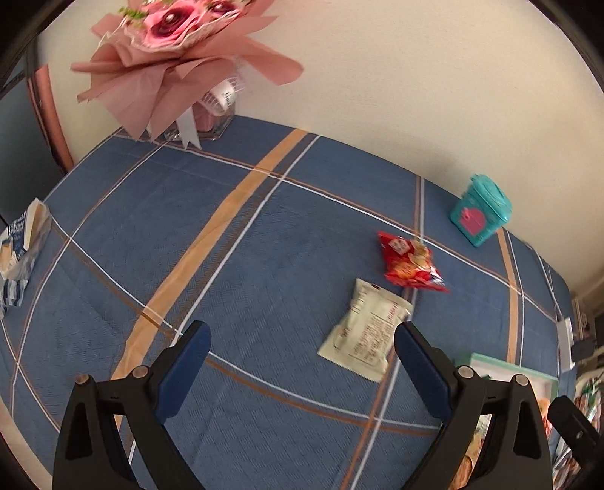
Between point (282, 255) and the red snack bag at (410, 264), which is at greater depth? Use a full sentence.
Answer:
Of point (282, 255) and the red snack bag at (410, 264), the more remote from the camera is point (282, 255).
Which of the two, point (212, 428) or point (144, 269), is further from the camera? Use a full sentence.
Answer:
Comparing point (144, 269) and point (212, 428), the more distant object is point (144, 269).
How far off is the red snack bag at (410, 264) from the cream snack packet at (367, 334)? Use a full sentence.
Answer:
The distance separating the cream snack packet at (367, 334) and the red snack bag at (410, 264) is roughly 3.0 in.
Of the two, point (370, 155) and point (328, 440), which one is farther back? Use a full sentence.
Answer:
Measured from the camera, the farther of point (370, 155) and point (328, 440) is point (370, 155).
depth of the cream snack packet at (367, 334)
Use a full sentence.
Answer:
The camera is separated from the cream snack packet at (367, 334) by 7.5 in.
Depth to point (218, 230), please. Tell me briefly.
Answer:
The scene depth at point (218, 230) is 9.5 in.
